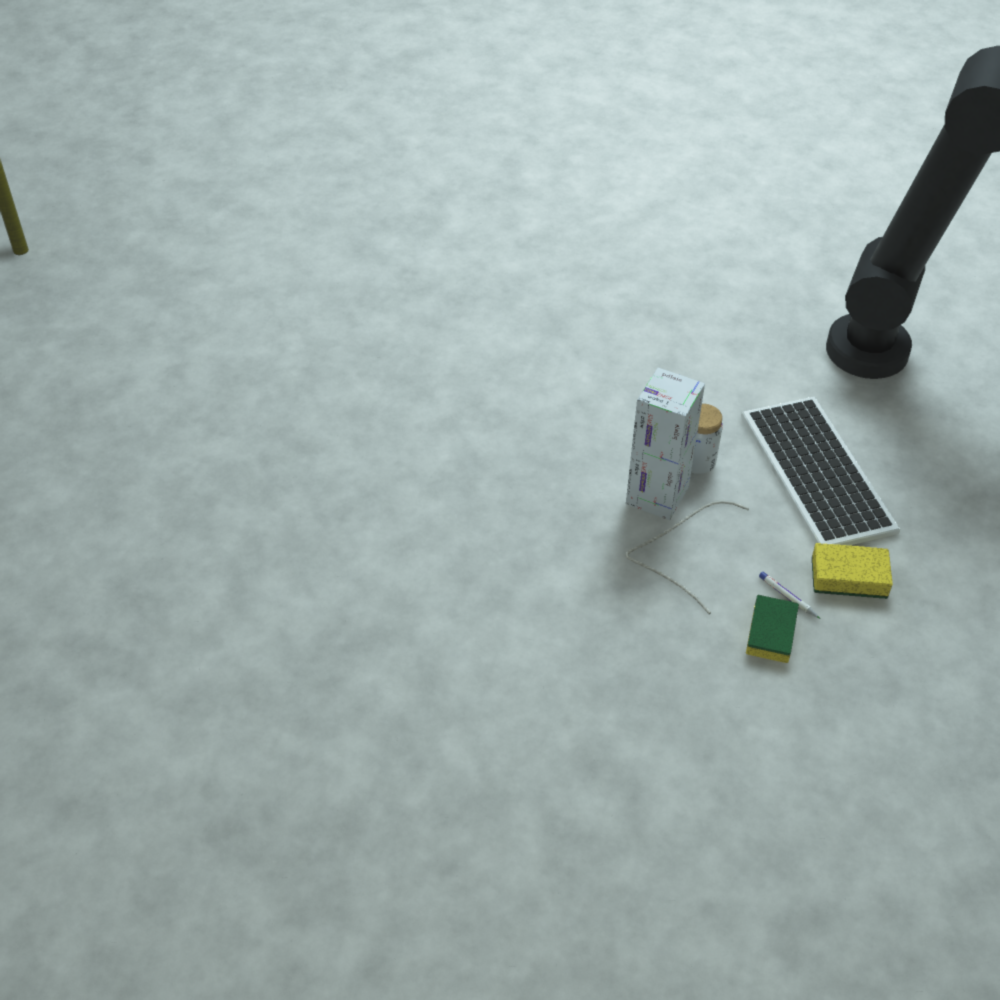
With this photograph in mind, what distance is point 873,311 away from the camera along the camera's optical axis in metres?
2.22

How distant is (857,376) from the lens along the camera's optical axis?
2.31 metres

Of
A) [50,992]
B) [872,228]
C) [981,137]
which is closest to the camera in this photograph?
[50,992]

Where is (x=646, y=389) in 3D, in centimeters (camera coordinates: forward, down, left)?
(196.4, -15.8, -21.0)

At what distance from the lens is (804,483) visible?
6.974 feet

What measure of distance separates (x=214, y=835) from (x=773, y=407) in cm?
111.0

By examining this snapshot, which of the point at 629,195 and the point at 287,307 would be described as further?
the point at 629,195

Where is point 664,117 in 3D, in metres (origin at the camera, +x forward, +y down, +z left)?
(2.831, -0.789, -0.339)

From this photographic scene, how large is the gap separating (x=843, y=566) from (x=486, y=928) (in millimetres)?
745

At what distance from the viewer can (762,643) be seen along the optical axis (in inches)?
75.26

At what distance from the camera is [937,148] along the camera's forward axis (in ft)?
6.61

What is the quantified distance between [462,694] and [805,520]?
0.60m

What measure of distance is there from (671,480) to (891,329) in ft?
1.71

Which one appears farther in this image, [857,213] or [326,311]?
[857,213]

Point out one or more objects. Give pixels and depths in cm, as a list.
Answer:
- pen (787, 593): 199.0 cm
- box (664, 442): 198.3 cm

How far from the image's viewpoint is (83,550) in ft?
6.72

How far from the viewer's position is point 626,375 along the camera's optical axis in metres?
2.31

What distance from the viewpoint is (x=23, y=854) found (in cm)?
171.9
